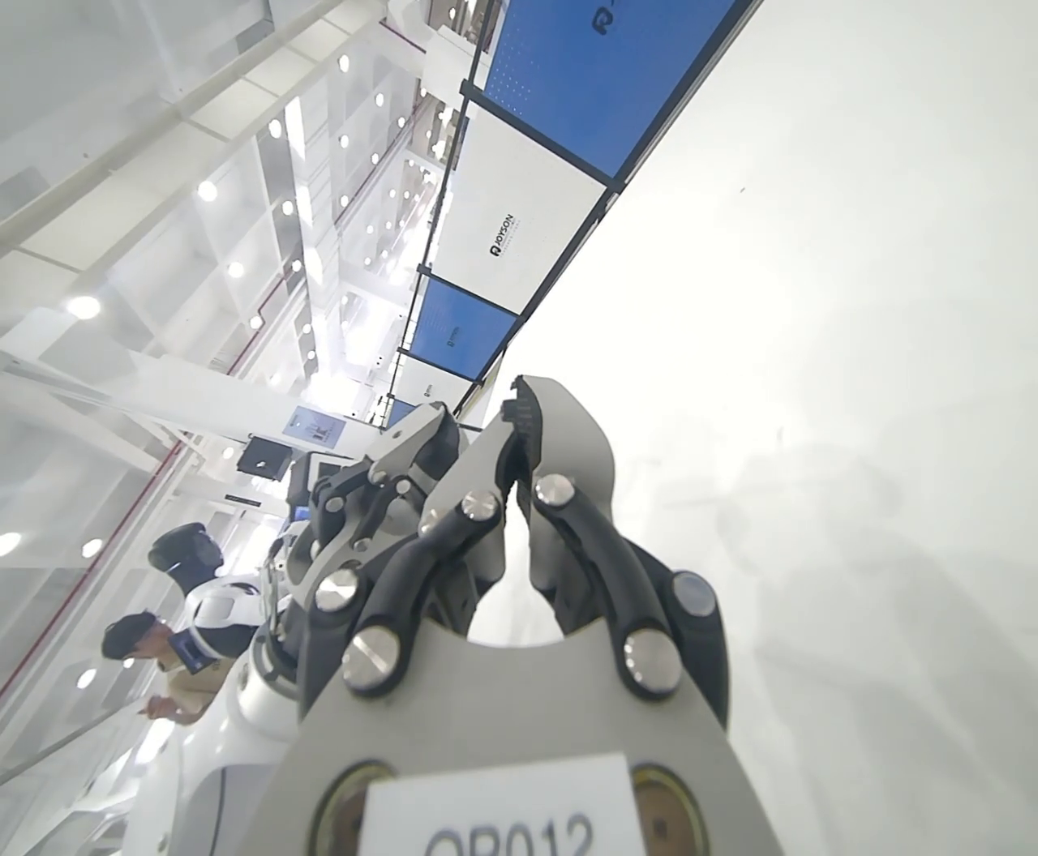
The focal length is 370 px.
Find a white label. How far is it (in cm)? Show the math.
Position in the image: (574, 806)
Opposite edges: (366, 804), (634, 804)
Apparent size = 634 - 366 = 268 px
True size: about 3.3 cm
Distance = focal length * true size / apparent size = 370 * 3.3 / 268 = 4.6 cm
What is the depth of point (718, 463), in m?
0.17
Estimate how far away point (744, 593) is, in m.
0.14
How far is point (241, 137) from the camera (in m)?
4.01
